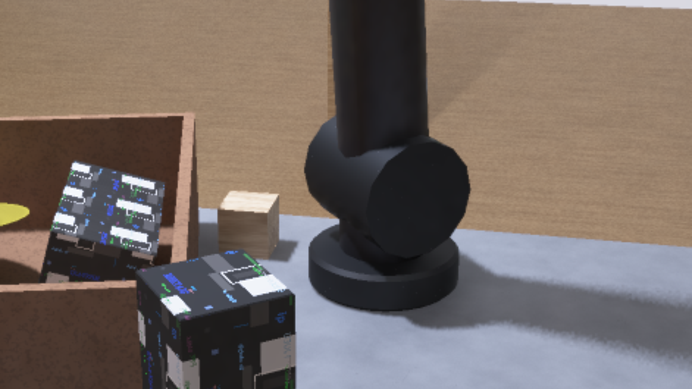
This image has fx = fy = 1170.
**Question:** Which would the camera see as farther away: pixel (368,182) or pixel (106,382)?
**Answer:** pixel (368,182)

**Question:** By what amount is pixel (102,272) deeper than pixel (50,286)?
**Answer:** 17.6 cm

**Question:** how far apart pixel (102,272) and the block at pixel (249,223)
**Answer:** 18.7 cm

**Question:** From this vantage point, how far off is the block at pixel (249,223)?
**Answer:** 111.8 cm

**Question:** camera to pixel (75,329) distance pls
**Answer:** 80.5 cm

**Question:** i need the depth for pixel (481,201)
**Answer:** 295.8 cm

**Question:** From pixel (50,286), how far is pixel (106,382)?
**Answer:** 8.2 cm

